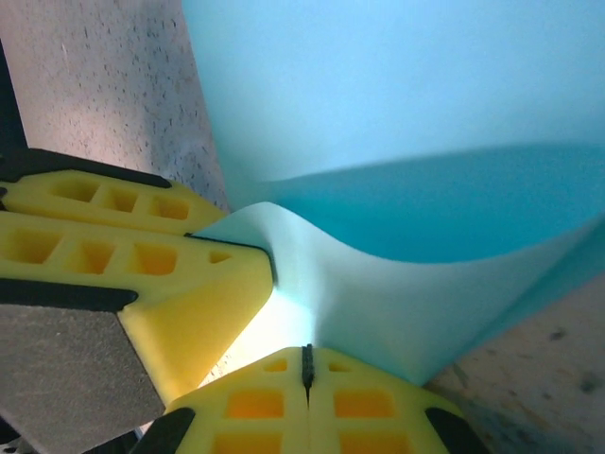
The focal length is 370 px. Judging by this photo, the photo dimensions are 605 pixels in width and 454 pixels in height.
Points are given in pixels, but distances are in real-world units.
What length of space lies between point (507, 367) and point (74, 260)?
82mm

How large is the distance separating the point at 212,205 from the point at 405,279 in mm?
60

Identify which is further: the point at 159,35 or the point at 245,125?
the point at 159,35

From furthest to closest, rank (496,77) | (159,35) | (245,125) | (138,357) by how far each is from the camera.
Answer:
(159,35), (245,125), (138,357), (496,77)

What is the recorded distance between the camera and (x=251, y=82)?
8.9cm

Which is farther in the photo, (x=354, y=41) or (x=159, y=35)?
(x=159, y=35)

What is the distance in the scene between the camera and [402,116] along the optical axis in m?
0.06

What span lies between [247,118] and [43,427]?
84mm

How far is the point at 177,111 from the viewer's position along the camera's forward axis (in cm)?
12.9

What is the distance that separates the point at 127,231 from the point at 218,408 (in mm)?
45

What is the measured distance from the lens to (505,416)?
6.1 centimetres

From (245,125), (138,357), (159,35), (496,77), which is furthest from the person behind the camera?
(159,35)

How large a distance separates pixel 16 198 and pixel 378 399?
0.290 ft

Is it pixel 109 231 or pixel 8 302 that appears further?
pixel 109 231

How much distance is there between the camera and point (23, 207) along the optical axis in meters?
0.08

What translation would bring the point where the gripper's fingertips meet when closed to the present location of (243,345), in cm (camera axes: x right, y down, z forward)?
(-2.2, 0.5, 3.6)

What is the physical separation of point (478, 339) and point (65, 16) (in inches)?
10.45

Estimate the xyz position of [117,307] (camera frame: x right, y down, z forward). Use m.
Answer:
(-0.034, 0.014, 0.066)

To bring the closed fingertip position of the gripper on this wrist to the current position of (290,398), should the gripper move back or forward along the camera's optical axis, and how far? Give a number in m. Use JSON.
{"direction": "back", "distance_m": 0.027}

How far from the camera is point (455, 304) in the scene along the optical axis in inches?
2.46

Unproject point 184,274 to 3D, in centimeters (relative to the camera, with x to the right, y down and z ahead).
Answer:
(-2.5, 0.9, 7.8)

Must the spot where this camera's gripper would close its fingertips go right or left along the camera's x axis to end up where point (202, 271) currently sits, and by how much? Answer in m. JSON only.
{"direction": "left", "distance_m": 0.024}

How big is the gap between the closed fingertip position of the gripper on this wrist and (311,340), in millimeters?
7

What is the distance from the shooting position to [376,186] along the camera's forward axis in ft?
0.23

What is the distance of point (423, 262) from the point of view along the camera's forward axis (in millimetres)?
66

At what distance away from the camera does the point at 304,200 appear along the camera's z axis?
0.285 feet

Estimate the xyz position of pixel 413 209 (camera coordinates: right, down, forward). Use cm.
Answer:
(1.9, -0.4, 6.5)
